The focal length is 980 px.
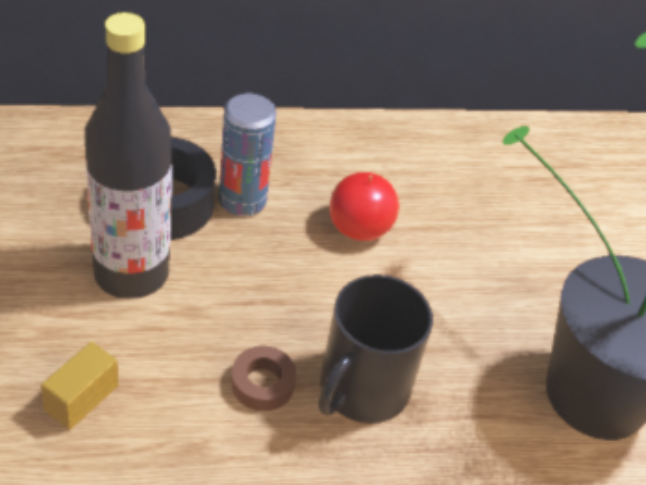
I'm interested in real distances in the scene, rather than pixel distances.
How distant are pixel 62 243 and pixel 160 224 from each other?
150 mm

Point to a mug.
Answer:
[365, 369]

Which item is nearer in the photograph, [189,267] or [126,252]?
[126,252]

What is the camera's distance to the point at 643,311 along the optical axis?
0.86 m

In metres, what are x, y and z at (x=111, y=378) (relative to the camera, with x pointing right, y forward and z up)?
(-0.188, 0.881, -0.121)

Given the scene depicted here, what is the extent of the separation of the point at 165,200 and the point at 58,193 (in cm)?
20.8

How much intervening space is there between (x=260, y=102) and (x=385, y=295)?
23.9 centimetres

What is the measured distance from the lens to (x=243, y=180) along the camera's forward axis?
1.02 m

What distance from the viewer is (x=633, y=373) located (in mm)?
823

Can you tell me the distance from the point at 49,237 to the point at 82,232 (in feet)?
0.11

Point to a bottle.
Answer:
[128, 173]

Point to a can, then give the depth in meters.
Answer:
[247,154], 0.989 meters

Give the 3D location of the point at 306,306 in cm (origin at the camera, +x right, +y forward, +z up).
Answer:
(-1.7, 98.9, -6.3)

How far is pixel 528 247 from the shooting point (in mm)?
1081

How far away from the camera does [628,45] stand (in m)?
1.40

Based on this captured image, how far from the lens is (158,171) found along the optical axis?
0.86 meters

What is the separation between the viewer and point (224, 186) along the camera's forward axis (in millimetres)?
1035

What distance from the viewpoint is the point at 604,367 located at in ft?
2.73
